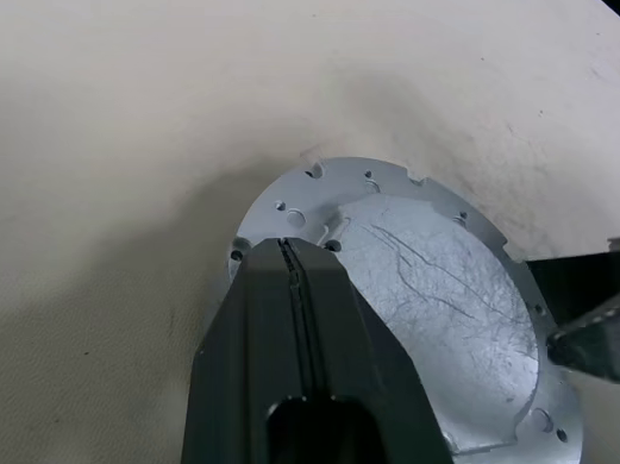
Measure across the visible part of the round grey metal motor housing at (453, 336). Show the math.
Actual size ≈ 9.4 cm
Opposite edges: (274, 182), (581, 446)
Size in pixels = √((581 − 274)² + (446 − 182)²) = 405 px
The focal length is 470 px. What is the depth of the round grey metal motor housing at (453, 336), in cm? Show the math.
Depth = focal length × actual size / size in pixels = 470 × 9.4 / 405 = 10.9 cm
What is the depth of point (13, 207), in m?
0.115
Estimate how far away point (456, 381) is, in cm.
10.0
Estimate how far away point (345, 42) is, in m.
0.208
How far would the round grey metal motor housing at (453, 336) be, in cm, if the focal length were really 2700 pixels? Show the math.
Depth = focal length × actual size / size in pixels = 2700 × 9.4 / 405 = 62.7 cm
